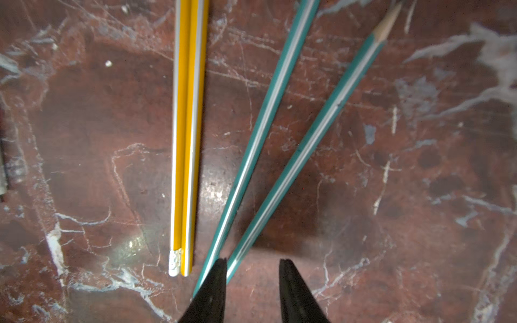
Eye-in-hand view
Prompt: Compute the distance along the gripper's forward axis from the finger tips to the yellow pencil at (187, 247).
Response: around 15 mm

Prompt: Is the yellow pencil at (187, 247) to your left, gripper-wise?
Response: yes

